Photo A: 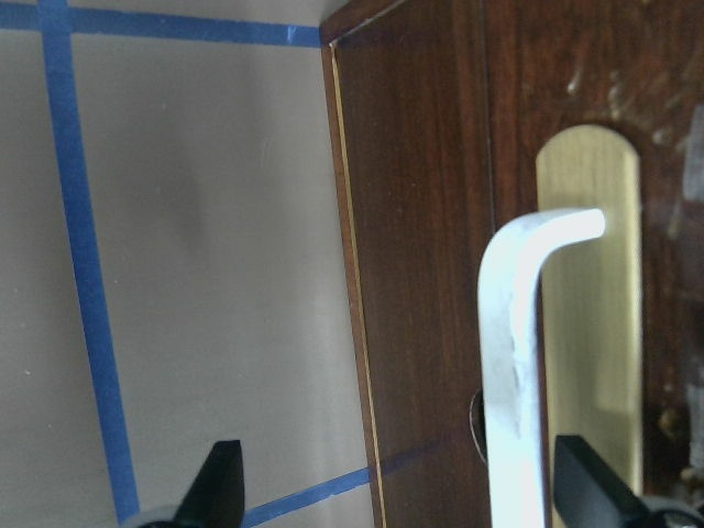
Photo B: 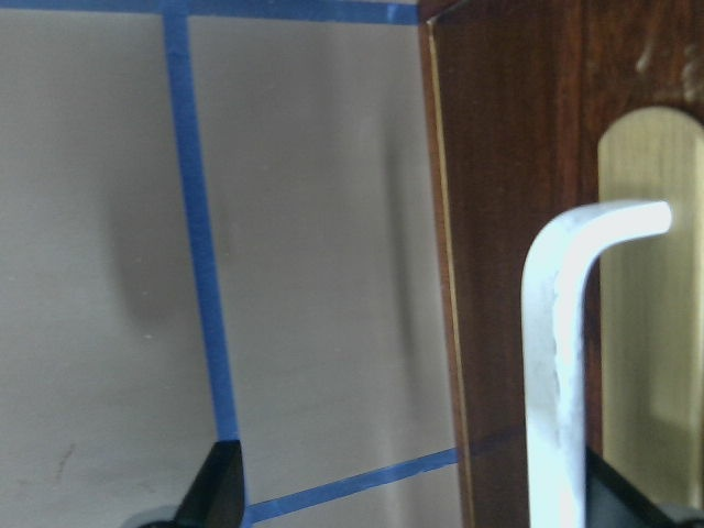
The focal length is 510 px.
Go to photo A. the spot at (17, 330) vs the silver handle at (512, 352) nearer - The silver handle at (512, 352).
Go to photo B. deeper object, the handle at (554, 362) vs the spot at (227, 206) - The spot at (227, 206).
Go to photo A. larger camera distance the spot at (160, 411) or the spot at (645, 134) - The spot at (160, 411).
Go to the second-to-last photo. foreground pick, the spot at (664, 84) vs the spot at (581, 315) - The spot at (664, 84).
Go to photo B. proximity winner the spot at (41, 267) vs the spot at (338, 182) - The spot at (41, 267).
